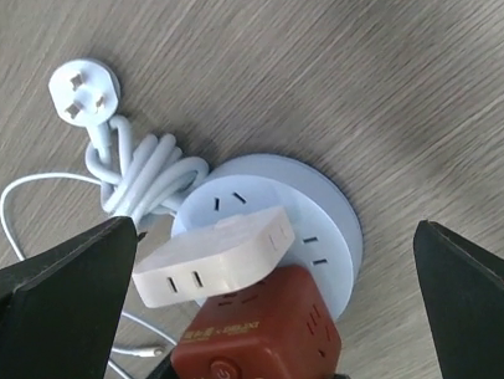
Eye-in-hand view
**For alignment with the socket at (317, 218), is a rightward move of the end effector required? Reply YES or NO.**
YES

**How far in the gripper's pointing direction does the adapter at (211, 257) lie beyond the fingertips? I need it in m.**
roughly 0.011 m

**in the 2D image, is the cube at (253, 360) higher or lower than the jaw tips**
lower

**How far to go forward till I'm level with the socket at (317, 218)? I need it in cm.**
roughly 4.6 cm

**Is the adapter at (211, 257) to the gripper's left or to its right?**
left

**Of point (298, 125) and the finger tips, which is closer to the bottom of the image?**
the finger tips

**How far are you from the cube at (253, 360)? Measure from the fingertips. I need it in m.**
roughly 0.074 m

